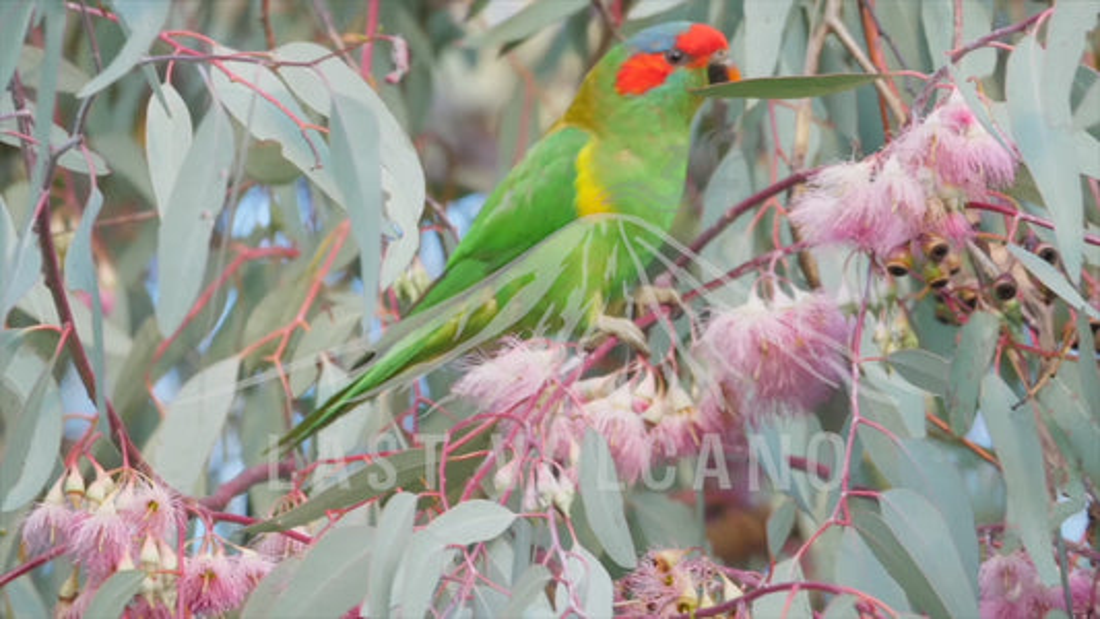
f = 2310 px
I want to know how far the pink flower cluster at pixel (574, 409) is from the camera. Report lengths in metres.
0.746 m from the camera.

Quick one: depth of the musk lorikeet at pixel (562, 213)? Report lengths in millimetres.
I'd say 935 mm.

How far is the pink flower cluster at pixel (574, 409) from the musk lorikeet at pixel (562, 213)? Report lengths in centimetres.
I'd say 20.3 cm.

